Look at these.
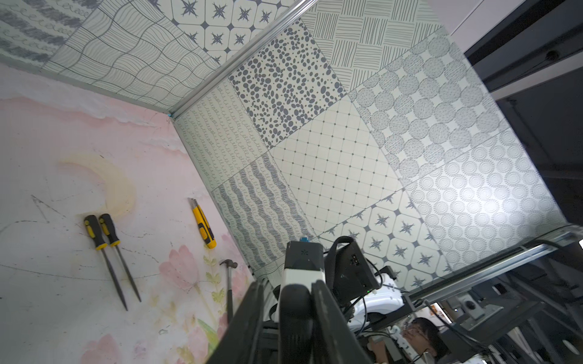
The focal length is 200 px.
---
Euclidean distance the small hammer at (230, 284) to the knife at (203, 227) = 18 cm
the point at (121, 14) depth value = 46 cm
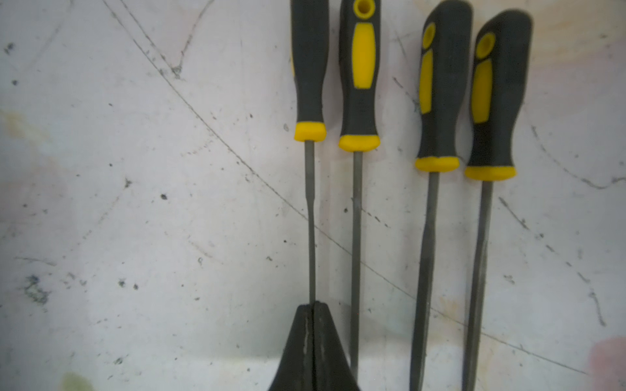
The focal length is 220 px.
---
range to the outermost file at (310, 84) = 8 cm
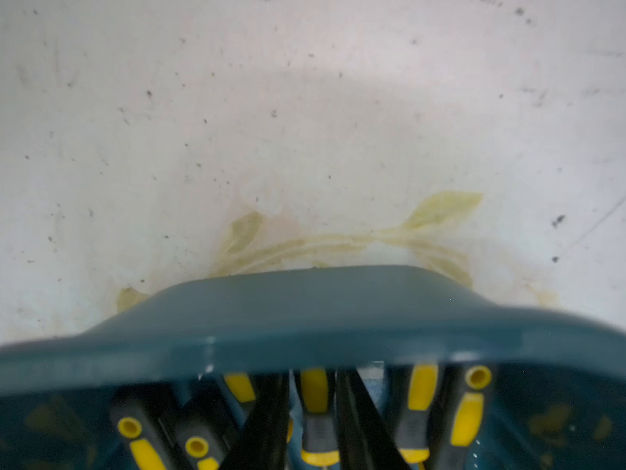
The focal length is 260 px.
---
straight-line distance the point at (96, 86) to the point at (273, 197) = 7 cm
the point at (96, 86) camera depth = 9 cm
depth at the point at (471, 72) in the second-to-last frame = 10 cm
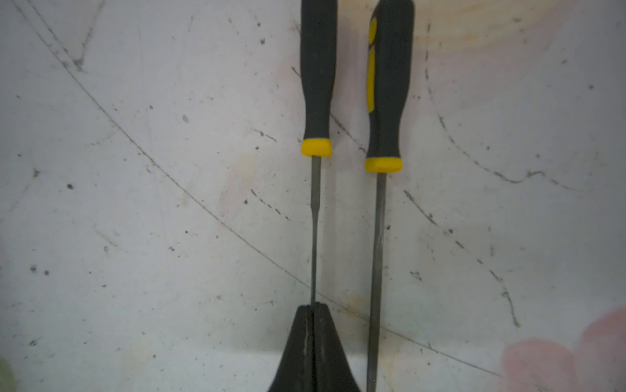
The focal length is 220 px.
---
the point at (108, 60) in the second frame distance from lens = 10 cm
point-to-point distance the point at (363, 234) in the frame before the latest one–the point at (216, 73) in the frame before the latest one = 8 cm
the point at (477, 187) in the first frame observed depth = 62 cm
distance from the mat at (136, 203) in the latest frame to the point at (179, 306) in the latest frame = 5 cm
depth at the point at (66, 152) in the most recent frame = 10 cm
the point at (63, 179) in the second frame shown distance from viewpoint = 10 cm
